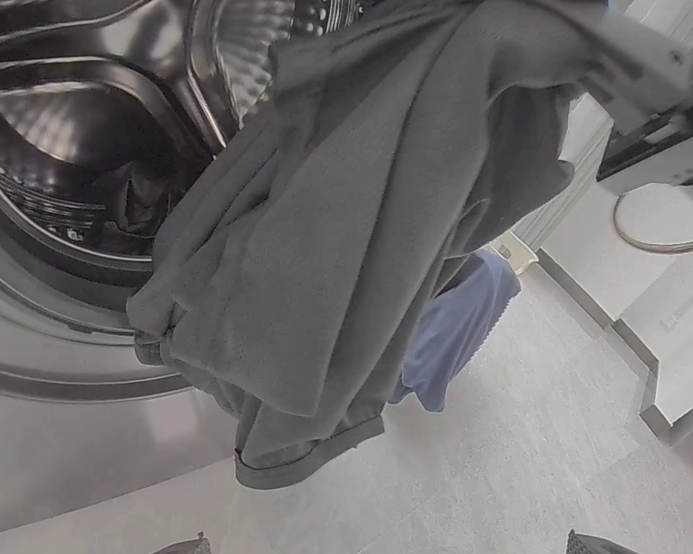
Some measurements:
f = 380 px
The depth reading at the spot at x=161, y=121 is 44.3 cm.
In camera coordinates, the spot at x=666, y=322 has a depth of 194.5 cm.
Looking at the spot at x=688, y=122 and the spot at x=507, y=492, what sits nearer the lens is the spot at x=688, y=122.
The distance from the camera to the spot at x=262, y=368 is 13.4 cm.
